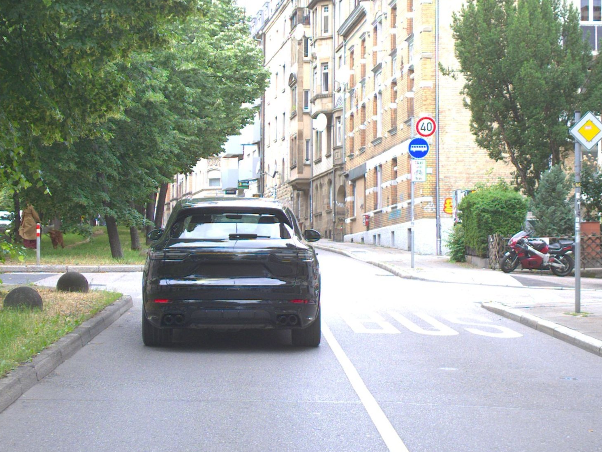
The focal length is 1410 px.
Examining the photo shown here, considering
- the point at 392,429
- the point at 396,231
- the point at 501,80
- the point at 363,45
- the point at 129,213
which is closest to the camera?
the point at 392,429

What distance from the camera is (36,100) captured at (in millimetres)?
18636

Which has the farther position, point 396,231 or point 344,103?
point 344,103

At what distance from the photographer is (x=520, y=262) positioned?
37351 millimetres

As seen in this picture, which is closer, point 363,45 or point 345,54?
point 363,45

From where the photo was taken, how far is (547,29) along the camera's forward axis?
1632 inches

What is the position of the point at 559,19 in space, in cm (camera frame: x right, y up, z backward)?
(764, 606, -4189)

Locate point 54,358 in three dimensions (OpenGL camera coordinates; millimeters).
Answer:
(-2338, -1243, -13290)

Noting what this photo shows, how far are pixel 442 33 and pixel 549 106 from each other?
497 inches

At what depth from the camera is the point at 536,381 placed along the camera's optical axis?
521 inches

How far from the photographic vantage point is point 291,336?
1503 centimetres

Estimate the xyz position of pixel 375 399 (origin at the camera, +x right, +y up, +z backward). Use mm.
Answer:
(608, -1401, -11531)

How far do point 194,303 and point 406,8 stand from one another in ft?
152

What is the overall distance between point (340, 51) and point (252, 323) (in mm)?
63968

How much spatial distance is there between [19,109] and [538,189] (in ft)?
88.6

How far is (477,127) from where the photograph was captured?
5345 centimetres

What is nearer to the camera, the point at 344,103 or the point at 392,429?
the point at 392,429

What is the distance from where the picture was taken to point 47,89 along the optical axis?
18.8 meters

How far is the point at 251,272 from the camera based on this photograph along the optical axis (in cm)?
1448

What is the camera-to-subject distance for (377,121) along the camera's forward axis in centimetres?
6817

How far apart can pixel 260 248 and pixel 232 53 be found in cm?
2948

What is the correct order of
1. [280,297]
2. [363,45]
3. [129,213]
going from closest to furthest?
[280,297]
[129,213]
[363,45]

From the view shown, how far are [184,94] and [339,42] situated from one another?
39927 millimetres
